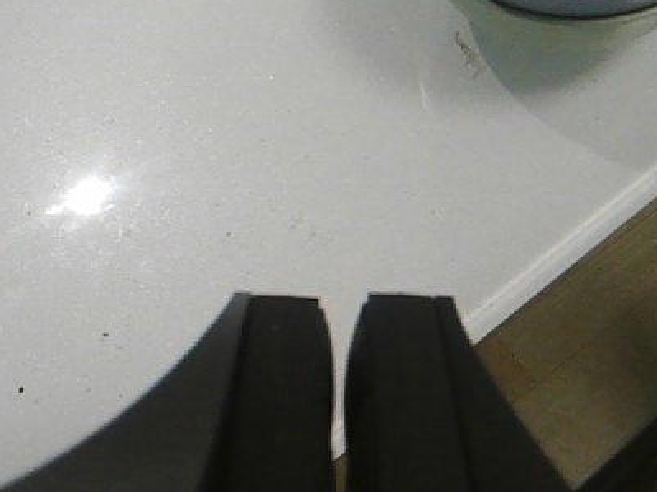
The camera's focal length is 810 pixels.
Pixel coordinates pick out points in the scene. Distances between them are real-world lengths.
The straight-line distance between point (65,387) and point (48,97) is one hundred thirty-three millimetres.
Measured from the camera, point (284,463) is eighty-two millimetres away.
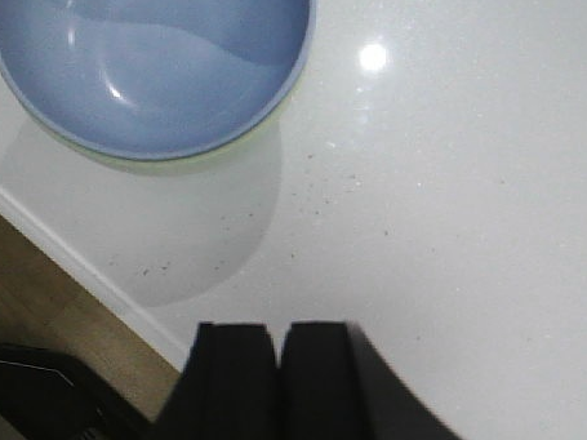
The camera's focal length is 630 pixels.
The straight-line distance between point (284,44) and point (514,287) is one hundred fifty-six millimetres.
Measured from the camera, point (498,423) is two hundred eighty-seven millimetres away.
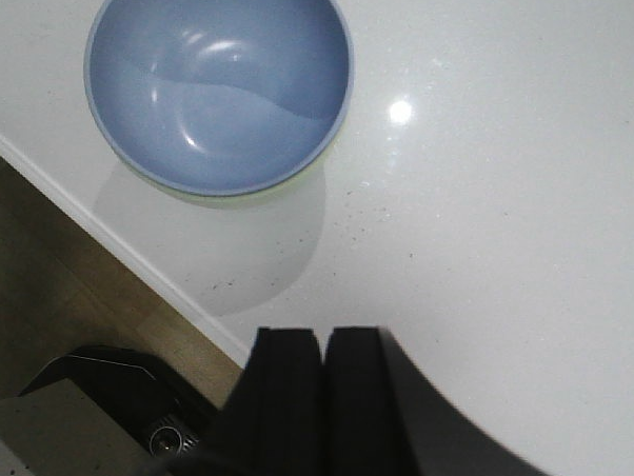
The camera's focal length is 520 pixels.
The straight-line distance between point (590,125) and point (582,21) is eighty-five millimetres.
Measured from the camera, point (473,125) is three hundred thirty-seven millimetres away.
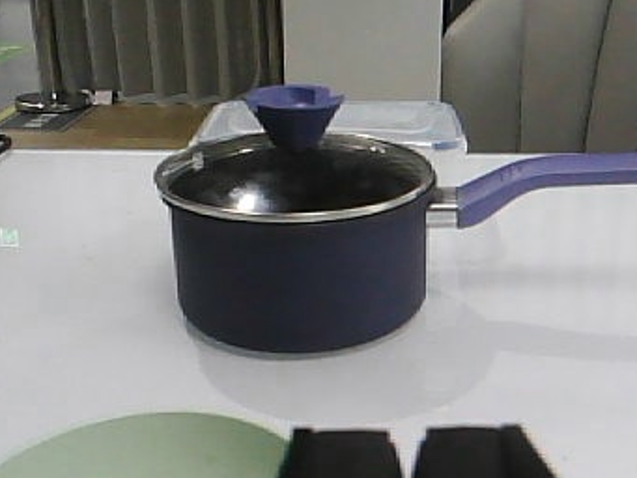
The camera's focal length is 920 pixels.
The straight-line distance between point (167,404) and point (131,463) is one hundred nine millimetres.
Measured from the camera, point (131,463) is three hundred ninety-five millimetres away.
